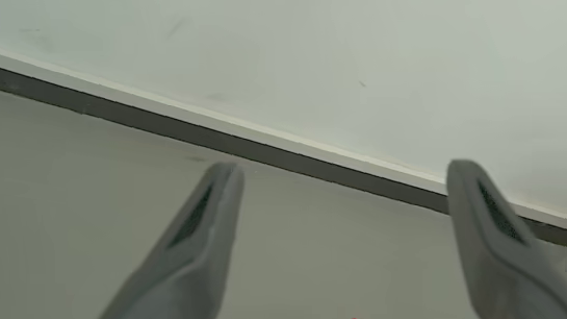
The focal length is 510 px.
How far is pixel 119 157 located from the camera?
0.78 meters

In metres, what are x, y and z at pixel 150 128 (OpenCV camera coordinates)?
(-0.209, -0.050, 0.834)

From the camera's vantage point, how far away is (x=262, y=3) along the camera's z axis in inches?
27.17

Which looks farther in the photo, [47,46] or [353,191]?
[353,191]

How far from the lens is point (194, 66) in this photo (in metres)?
0.76

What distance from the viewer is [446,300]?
2.502 ft

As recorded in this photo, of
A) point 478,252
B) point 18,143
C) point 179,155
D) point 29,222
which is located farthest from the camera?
point 179,155

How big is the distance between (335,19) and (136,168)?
1.193 ft

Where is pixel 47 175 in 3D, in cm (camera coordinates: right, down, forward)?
(-31.5, 2.1, 71.7)

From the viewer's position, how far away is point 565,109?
757 millimetres

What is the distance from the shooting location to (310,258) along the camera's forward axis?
2.446 ft

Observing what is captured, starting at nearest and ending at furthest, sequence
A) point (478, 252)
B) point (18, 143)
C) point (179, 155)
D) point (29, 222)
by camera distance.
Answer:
point (478, 252), point (29, 222), point (18, 143), point (179, 155)

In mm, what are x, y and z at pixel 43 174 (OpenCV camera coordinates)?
(-321, 20, 717)

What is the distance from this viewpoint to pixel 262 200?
80.2 cm

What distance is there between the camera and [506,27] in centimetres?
67.9

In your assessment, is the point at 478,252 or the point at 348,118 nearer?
the point at 478,252

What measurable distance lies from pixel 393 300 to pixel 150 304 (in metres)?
0.71

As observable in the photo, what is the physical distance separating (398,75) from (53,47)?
50.7cm

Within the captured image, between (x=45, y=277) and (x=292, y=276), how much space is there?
0.998 feet

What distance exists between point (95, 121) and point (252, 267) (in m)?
0.35

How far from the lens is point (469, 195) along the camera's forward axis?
0.09 m

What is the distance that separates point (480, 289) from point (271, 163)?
0.78 m

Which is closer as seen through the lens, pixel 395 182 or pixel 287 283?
pixel 287 283
